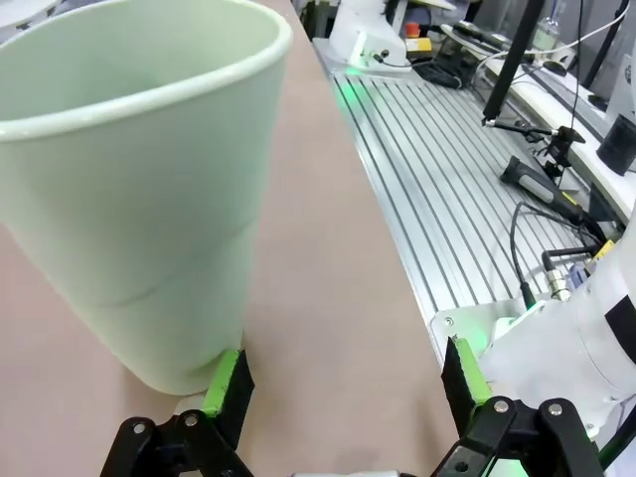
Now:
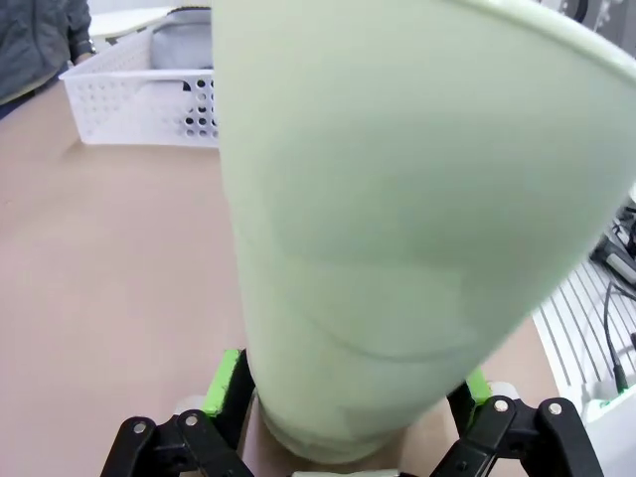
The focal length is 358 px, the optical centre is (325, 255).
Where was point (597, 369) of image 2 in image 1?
[509, 287]
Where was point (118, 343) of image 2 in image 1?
[32, 311]
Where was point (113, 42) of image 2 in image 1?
[24, 28]
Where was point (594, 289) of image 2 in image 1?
[506, 211]
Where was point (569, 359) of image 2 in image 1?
[476, 279]
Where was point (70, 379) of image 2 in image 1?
[2, 348]
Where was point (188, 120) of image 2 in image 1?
hidden
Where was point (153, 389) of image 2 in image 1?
[60, 343]
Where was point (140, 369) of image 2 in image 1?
[50, 329]
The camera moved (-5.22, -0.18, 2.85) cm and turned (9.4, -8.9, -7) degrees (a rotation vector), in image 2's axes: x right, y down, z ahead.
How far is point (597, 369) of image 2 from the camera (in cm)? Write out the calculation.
Same point in image 1: (509, 287)
Lens distortion: too large to triangulate
Depth by eye: about 35.2 cm
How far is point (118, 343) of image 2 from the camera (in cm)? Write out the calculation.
Same point in image 1: (32, 311)
Lens distortion: too large to triangulate
Depth by eye: about 16.0 cm
